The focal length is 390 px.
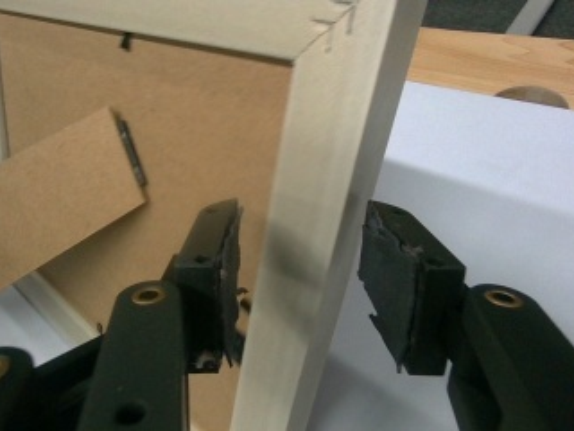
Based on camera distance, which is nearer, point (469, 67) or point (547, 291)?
point (547, 291)

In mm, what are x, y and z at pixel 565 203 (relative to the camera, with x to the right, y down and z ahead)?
(150, -6, 219)

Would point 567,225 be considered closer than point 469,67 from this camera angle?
Yes

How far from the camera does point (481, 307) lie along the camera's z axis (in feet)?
0.219

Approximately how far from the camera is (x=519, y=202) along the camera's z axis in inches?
8.87

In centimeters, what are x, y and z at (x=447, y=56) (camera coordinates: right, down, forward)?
(13.7, -13.6, 34.2)

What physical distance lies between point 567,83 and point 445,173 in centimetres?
13.3

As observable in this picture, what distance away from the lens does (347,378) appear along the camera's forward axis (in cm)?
19.2

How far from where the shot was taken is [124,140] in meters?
0.166

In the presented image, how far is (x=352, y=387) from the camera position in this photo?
18.9cm

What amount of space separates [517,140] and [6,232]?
0.952 feet

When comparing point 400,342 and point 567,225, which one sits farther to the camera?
point 567,225

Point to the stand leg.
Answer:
(18, 216)

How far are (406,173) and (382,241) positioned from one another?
17.9 centimetres

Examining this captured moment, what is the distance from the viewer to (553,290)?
0.194 metres

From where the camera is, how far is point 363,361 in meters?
0.195

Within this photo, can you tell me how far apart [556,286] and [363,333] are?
9.5 centimetres

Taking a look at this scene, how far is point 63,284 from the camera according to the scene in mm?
239
